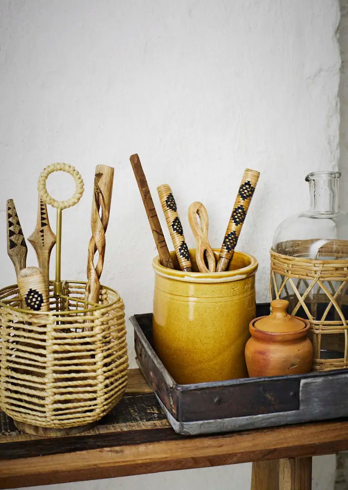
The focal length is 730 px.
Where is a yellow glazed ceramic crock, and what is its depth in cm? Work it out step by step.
Location: (204, 319)
Edges: (191, 382), (217, 250)
Size in the image = √((217 − 191)² + (382 − 250)²) = 135 px
Physical size ≈ 18.6 cm
Depth = focal length × physical size ÷ size in the image = 730 × 18.6 ÷ 135 = 100.6 cm
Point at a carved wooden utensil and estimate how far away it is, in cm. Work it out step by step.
Location: (98, 228)
Edges: (91, 301), (105, 165)
Size in the image = √((105 − 91)² + (301 − 165)²) = 137 px
Physical size ≈ 18.2 cm
Depth = focal length × physical size ÷ size in the image = 730 × 18.2 ÷ 137 = 97.0 cm
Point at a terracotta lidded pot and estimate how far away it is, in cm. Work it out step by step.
Location: (278, 343)
Edges: (270, 375), (288, 302)
Size in the image = √((288 − 270)² + (375 − 302)²) = 75 px
Physical size ≈ 9.9 cm
Depth = focal length × physical size ÷ size in the image = 730 × 9.9 ÷ 75 = 96.4 cm
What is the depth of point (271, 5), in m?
1.209
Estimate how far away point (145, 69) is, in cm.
116.4
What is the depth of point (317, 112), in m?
1.261
